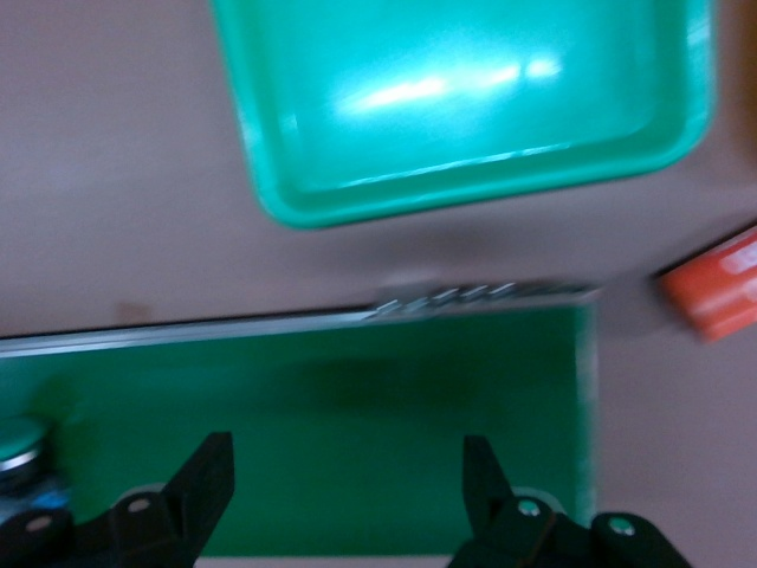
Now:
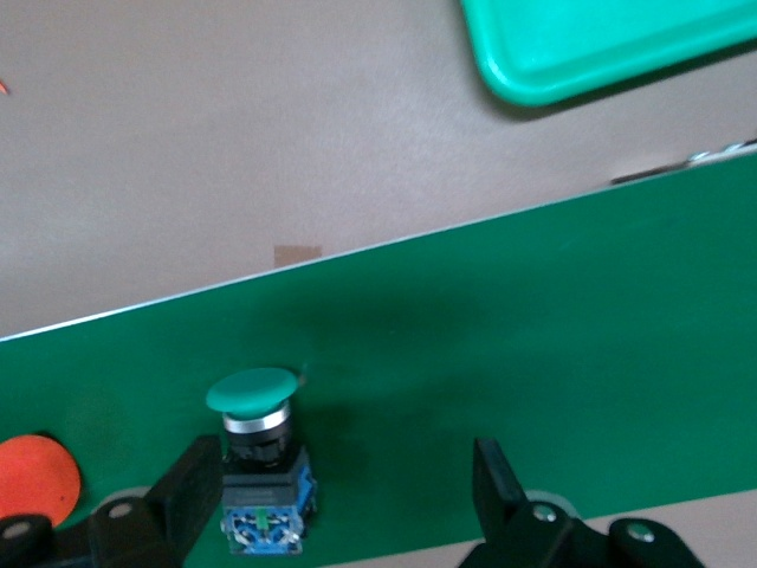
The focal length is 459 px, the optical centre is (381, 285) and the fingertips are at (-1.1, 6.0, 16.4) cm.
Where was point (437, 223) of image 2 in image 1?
[233, 302]
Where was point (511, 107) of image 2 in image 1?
[285, 223]
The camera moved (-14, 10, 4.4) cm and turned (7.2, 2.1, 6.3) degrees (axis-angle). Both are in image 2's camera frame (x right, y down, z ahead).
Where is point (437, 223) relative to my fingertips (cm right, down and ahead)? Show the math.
Match in image 1: (233, 302)
Lens distortion: small
With the camera's turn undone = (233, 302) rotated by (-7.2, -2.1, -6.3) degrees = (218, 378)
Parallax in x = 218 - 437 = -219 px
Pixels from centre = 218 - 381 = -163 px
Depth = (focal length * move right - pixels from centre * move ahead) / parallax = (459 * (-14) - (-163) * 4.4) / (-219) = (-6426 - (-717.2)) / (-219) = -5708.8 / (-219) = 26.1 cm
Right of the camera = (x - centre x) * depth / focal length = (437 - 381) * 26.1 / 459 = 3.2 cm
Down from the camera = (y - centre y) * depth / focal length = (223 - 285) * 26.1 / 459 = -3.5 cm
From the fingertips = (right, down, depth) - fingertips = (3.2, -3.5, 26.1) - (-1.1, 6.0, 16.4) = (4.3, -9.5, 9.7) cm
Between the fingers? no
